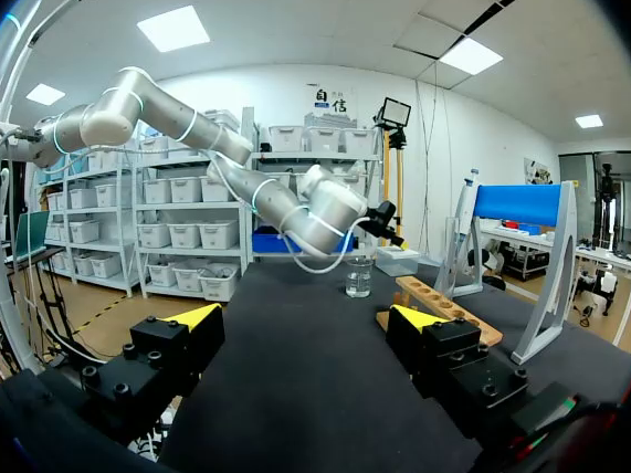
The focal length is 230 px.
Q: What is the depth value of the surface at (301, 58), in meters? Answer in JSON.
A: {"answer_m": 2.07}
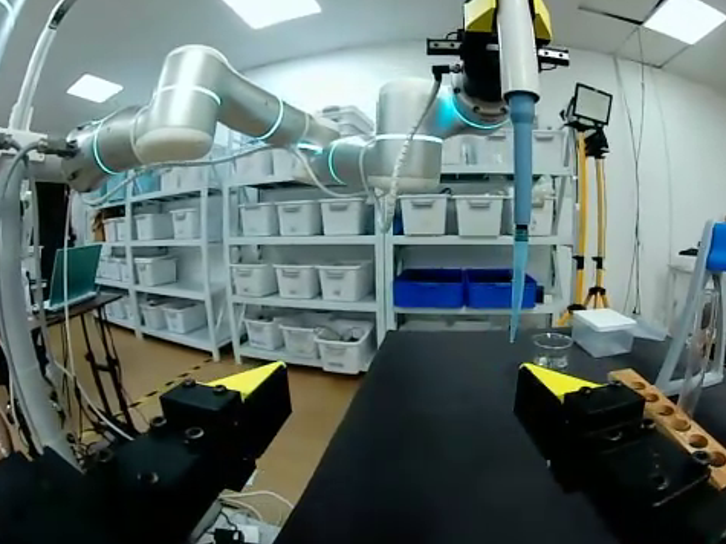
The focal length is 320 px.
Q: What is the depth value of the pipette seen at (509, 35), in meters? Answer in JSON.
A: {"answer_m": 0.14}
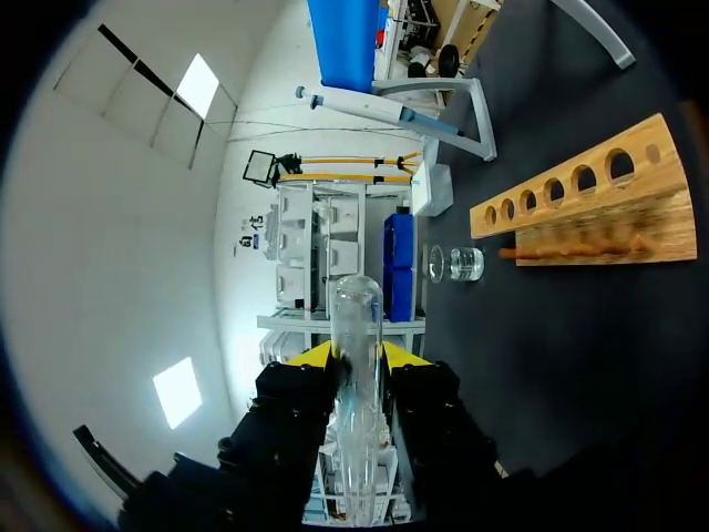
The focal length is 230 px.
Q: What is the depth value of the test tube seen at (358, 333), in meters? Answer in JSON.
A: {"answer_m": 0.11}
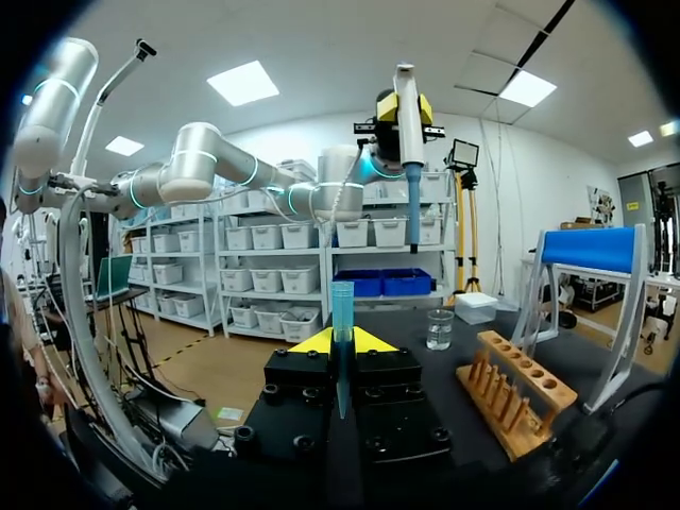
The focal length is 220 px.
Q: What is the depth value of the slim blue test tube seen at (342, 318), in meters? Answer in JSON.
A: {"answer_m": 0.10}
